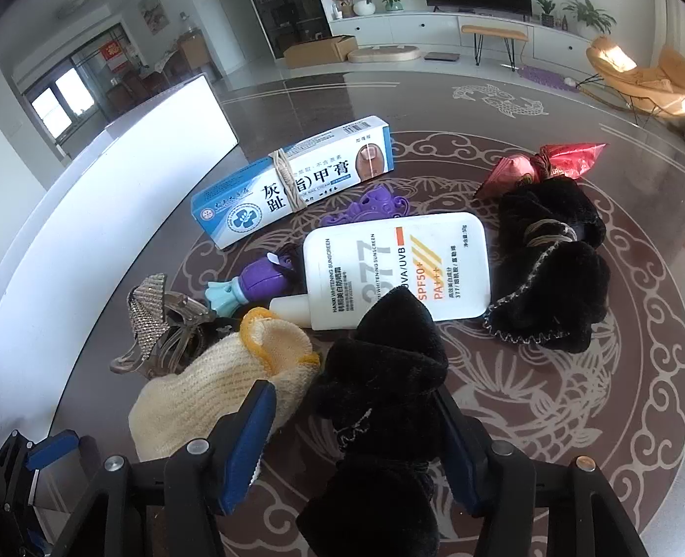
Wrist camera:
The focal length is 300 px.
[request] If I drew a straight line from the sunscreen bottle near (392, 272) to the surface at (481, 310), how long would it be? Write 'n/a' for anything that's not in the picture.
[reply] about 45 mm
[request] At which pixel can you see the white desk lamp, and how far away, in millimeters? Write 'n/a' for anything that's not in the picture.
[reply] n/a
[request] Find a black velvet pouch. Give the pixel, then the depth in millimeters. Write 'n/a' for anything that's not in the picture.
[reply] (377, 410), 92 mm
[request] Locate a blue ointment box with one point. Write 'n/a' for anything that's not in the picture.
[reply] (293, 183)
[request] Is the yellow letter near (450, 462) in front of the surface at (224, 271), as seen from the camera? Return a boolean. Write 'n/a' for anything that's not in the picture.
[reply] n/a
